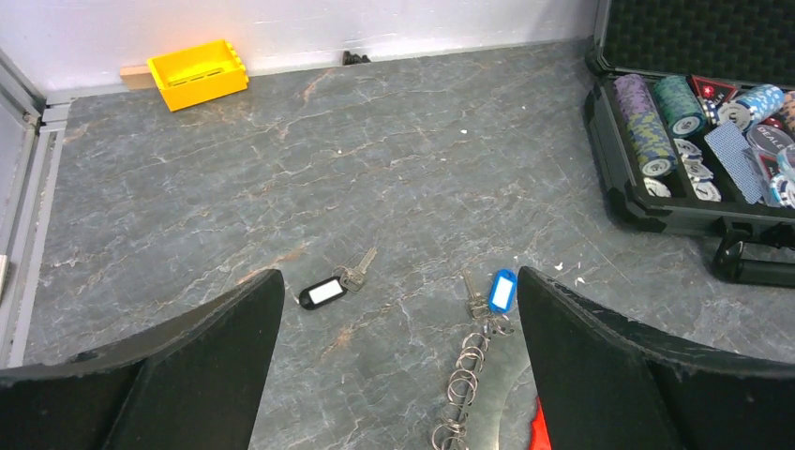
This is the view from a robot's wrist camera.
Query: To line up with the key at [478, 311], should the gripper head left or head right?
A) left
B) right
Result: B
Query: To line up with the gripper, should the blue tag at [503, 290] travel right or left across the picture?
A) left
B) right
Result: A
